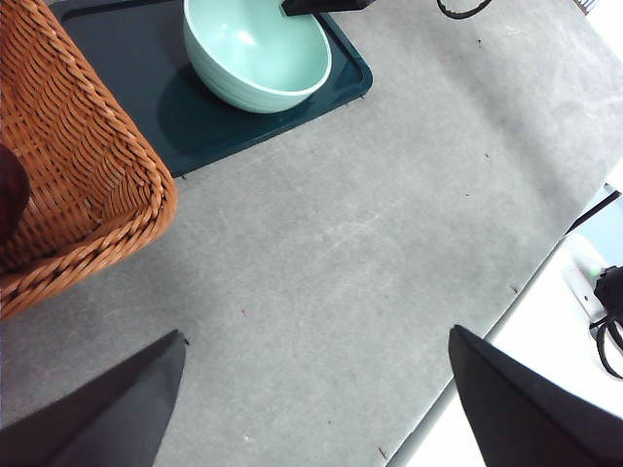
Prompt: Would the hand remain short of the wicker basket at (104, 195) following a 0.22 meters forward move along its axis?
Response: No

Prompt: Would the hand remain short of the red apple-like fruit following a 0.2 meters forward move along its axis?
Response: No

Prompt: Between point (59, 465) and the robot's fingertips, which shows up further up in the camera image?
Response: The robot's fingertips

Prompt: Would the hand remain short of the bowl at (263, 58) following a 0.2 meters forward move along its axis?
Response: Yes

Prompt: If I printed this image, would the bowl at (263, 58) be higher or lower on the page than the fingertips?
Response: Higher

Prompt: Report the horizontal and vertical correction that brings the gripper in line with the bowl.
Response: 0.05 meters to the left, then 0.08 meters up

